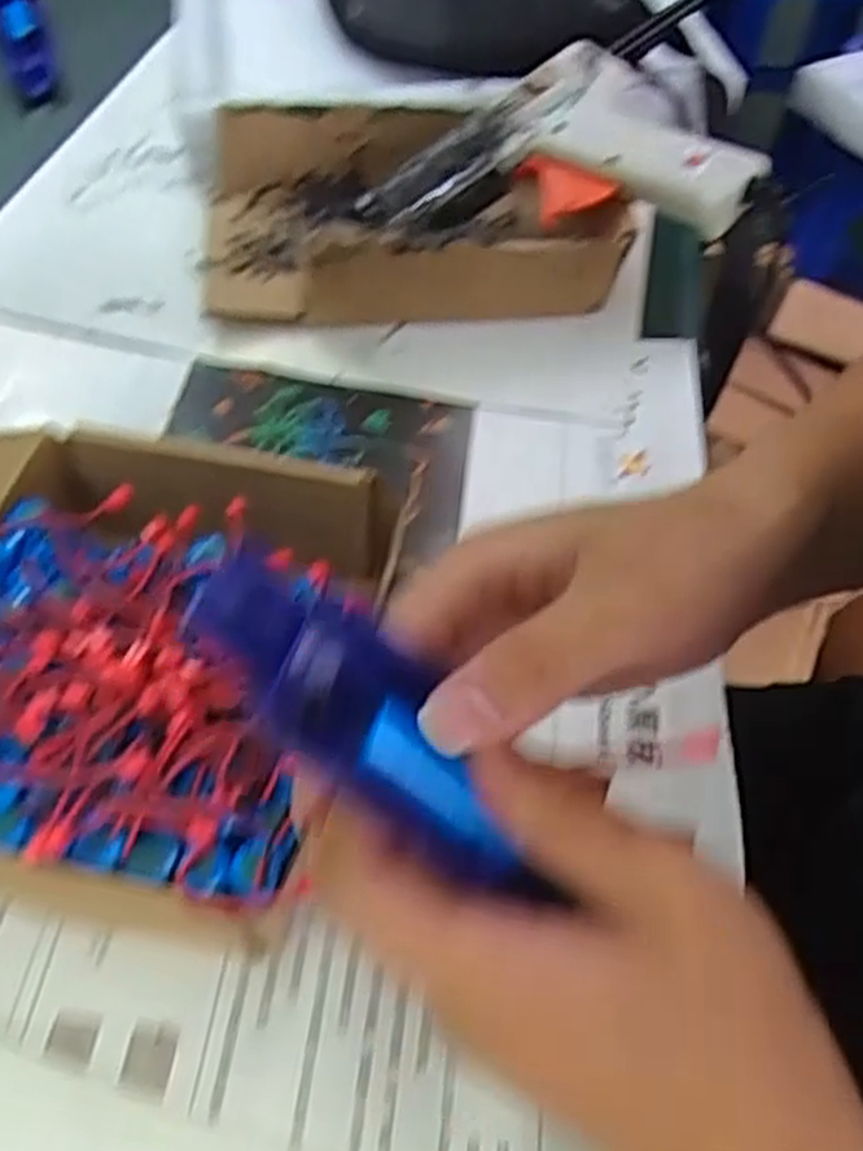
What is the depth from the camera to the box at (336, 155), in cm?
53.8
